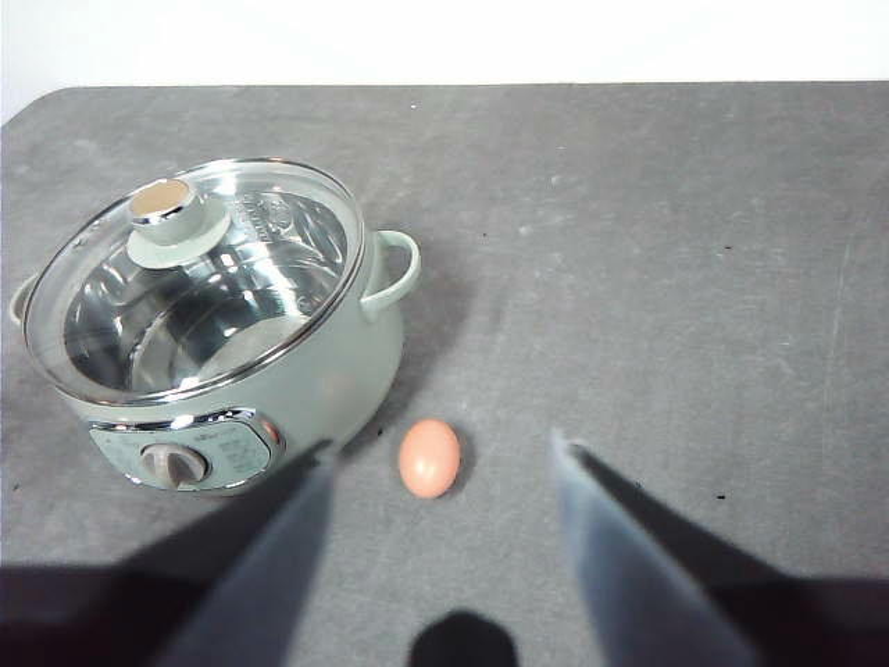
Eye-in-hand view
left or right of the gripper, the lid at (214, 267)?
left
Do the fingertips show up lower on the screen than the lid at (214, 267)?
yes
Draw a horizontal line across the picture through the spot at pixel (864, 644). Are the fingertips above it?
yes
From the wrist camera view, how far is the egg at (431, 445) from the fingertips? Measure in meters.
approximately 0.301 m
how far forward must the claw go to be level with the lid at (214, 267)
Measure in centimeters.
approximately 38.0 cm
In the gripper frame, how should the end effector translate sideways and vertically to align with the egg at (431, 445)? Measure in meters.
0.016 m to the left and 0.156 m down
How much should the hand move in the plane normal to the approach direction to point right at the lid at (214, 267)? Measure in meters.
0.195 m to the left and 0.063 m down
